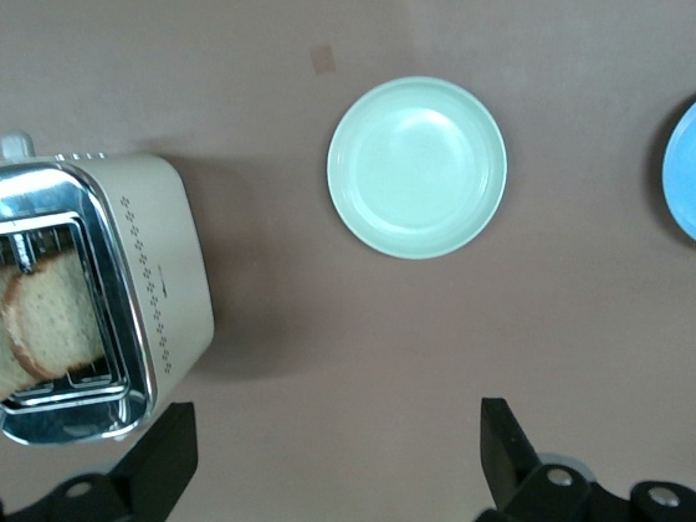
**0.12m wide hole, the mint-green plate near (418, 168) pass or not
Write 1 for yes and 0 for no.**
0

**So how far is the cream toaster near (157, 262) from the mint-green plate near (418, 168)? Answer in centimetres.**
The segment joining the cream toaster near (157, 262) and the mint-green plate near (418, 168) has a length of 29cm.

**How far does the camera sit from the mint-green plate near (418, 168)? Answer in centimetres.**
In this image, the depth of the mint-green plate near (418, 168) is roughly 55cm.

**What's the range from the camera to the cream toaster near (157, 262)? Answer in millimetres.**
The estimated depth of the cream toaster near (157, 262) from the camera is 452mm.

